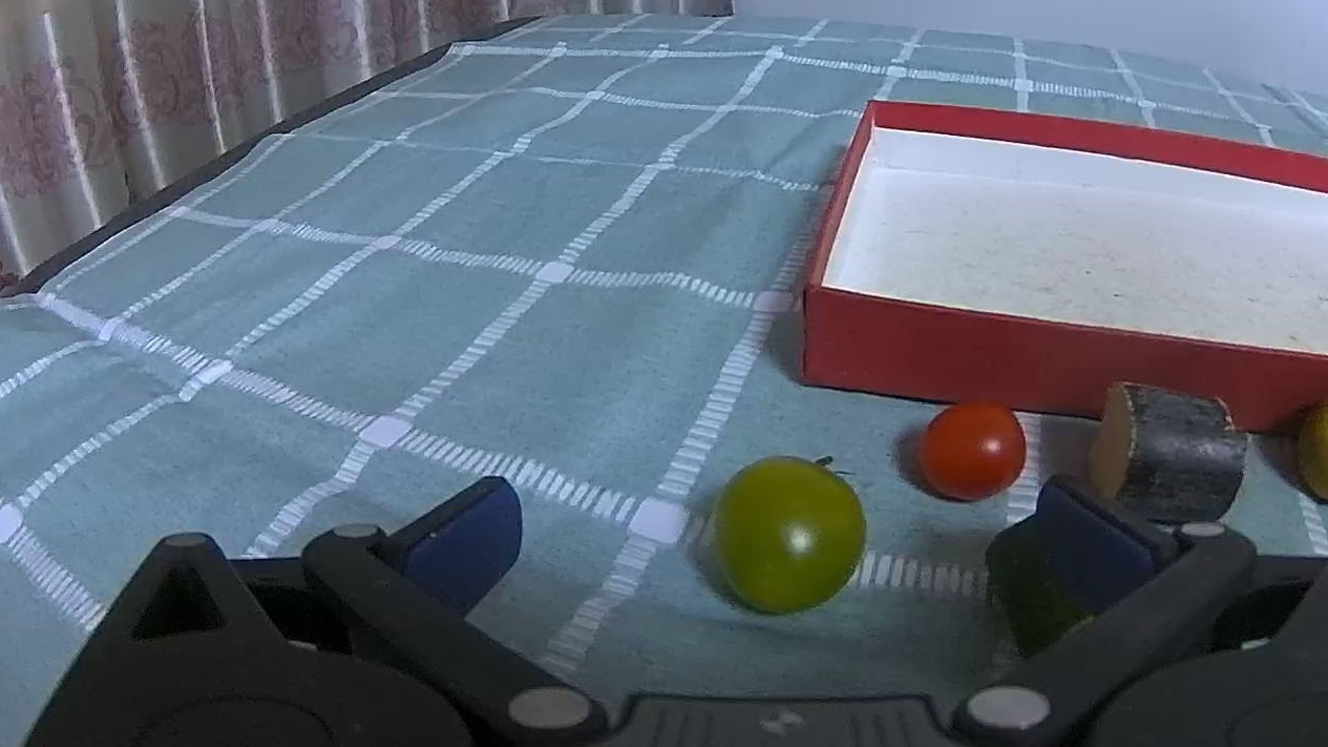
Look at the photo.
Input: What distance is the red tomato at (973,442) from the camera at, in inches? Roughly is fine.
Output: I'd estimate 7 in.
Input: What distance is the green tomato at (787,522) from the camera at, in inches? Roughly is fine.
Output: I'd estimate 6 in.
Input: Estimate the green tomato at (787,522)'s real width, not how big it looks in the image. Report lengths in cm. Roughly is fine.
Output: Approximately 3 cm.
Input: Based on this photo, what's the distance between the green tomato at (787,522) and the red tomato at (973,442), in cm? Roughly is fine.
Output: roughly 6 cm
